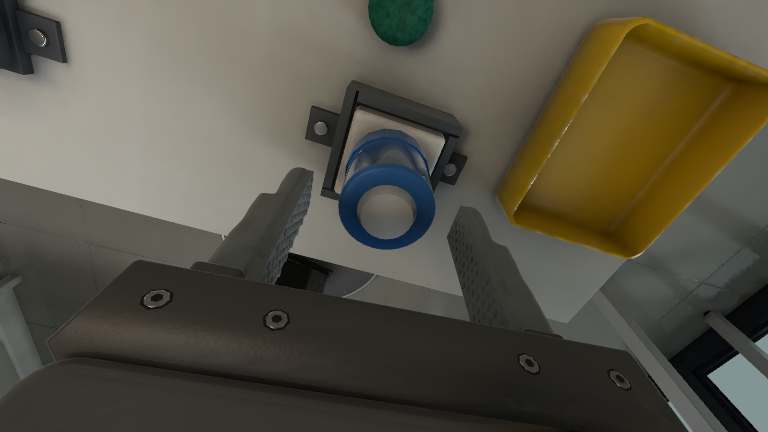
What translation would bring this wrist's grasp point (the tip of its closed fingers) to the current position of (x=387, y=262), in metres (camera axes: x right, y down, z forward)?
(0.003, 0.047, 0.130)

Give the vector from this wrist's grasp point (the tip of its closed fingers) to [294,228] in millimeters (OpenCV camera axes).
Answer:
(-34, 10, -34)

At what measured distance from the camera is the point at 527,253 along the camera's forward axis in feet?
0.902

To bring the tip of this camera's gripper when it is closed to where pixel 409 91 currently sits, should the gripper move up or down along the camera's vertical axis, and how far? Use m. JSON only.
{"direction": "up", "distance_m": 0.078}

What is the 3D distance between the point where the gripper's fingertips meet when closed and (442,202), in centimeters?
10.8

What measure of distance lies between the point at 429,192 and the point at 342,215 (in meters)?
0.042

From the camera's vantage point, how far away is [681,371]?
58.35 inches

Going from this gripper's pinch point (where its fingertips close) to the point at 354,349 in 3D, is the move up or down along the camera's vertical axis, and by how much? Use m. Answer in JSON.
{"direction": "down", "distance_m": 0.029}

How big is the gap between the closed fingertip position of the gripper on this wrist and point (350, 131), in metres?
0.057

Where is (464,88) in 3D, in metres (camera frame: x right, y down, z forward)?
(0.053, -0.084, 0.206)

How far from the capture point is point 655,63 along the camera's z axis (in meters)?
0.194

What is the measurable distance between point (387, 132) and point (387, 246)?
2.52 inches

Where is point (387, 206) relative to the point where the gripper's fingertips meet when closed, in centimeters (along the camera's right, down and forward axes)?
(0.1, 0.1, -1.7)

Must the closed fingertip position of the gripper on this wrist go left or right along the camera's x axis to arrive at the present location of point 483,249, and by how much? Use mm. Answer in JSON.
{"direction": "right", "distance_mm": 39}

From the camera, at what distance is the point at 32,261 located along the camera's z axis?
1.278 m

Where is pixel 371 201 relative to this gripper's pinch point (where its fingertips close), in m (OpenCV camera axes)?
(-0.006, -0.001, -0.016)

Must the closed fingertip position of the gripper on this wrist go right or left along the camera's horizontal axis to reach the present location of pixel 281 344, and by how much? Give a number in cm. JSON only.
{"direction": "left", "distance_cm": 1.8}

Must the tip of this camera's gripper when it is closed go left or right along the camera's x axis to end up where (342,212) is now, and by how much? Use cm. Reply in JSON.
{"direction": "left", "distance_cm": 2.0}

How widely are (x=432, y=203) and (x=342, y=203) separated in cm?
4.1

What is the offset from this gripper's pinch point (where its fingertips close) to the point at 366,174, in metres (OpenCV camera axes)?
(-0.008, -0.013, -0.016)
